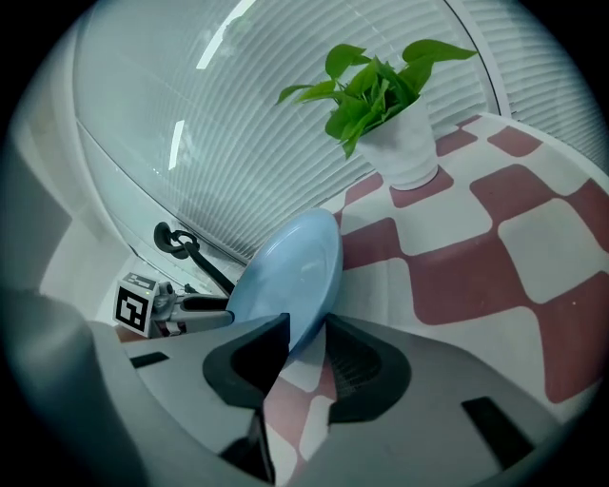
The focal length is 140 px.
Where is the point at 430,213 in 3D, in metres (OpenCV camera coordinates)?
(0.136, -0.032, 0.126)

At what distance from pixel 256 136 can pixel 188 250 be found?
437 mm

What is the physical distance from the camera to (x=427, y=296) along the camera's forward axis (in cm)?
9.1

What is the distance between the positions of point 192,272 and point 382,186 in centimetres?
168.3

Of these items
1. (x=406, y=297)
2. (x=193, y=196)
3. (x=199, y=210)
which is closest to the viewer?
(x=406, y=297)

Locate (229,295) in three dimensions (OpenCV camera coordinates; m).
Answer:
(-0.308, 0.214, 0.524)

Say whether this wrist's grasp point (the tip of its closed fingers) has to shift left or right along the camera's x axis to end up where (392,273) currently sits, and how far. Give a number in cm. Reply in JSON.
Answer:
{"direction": "right", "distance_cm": 9.2}

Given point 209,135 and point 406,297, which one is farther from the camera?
point 209,135

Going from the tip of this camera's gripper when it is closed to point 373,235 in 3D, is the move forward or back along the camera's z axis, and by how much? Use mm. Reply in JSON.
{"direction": "forward", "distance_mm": 69}

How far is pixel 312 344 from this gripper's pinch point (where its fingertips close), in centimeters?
7.6

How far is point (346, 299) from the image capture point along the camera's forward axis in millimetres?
149

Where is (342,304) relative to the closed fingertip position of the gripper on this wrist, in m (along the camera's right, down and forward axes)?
(0.047, 0.016, 0.042)

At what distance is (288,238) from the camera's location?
0.246 m

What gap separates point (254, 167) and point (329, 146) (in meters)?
0.205

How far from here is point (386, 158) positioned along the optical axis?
14.1 centimetres

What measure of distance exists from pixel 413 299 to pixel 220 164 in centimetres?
51.1

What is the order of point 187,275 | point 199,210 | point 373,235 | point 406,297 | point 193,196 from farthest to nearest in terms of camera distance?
point 187,275
point 199,210
point 193,196
point 373,235
point 406,297

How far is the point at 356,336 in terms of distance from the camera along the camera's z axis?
0.069 meters

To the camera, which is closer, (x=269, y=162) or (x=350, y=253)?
(x=350, y=253)

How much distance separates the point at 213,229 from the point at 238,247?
151 mm

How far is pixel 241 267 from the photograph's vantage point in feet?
2.618

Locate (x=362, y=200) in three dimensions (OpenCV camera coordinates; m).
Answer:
(0.101, -0.076, 0.241)

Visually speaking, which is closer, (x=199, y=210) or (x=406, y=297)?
(x=406, y=297)

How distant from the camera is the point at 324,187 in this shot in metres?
0.355

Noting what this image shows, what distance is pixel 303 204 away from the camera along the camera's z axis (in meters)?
0.411

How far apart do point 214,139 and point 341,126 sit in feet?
1.138

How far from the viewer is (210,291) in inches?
38.38
